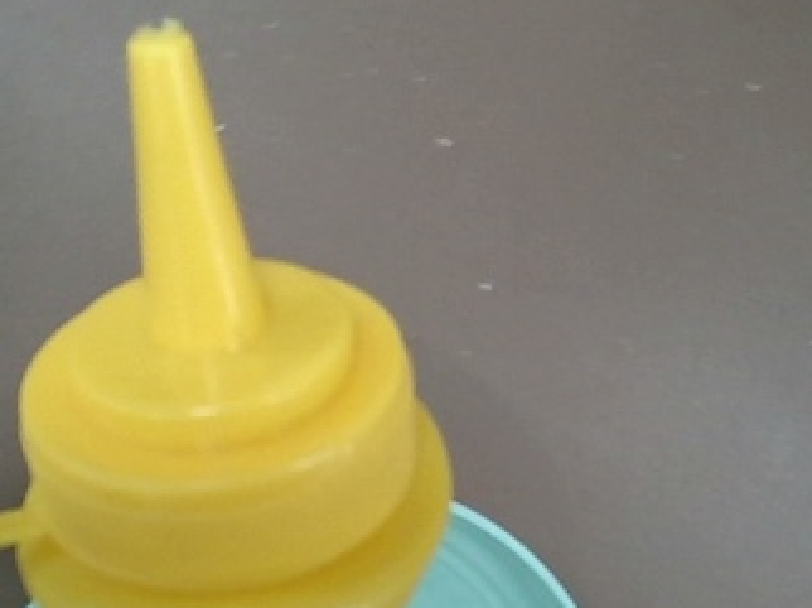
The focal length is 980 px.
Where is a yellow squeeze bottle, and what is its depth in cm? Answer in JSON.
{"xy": [240, 493], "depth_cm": 8.5}
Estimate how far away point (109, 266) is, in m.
0.286
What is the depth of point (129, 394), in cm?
8.7
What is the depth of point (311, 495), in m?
0.087
